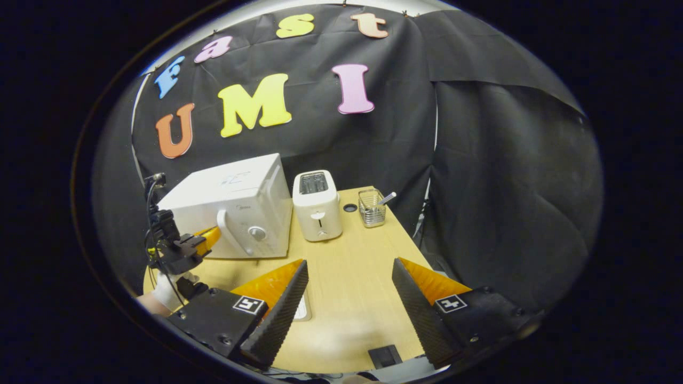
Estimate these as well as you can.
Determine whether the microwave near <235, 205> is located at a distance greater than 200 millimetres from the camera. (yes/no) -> yes
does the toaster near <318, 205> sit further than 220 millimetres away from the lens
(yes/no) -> yes
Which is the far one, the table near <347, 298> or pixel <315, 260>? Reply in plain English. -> The farther one is pixel <315, 260>.
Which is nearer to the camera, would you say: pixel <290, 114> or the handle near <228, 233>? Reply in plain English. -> Looks like the handle near <228, 233>.
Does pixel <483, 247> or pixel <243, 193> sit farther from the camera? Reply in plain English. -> Pixel <483, 247>, I'd say.
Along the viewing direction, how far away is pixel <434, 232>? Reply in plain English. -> I'd say 990 millimetres.
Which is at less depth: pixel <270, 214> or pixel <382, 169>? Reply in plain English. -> It's pixel <270, 214>.
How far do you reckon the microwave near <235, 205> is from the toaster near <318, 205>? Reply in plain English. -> Around 211 millimetres, point to point.
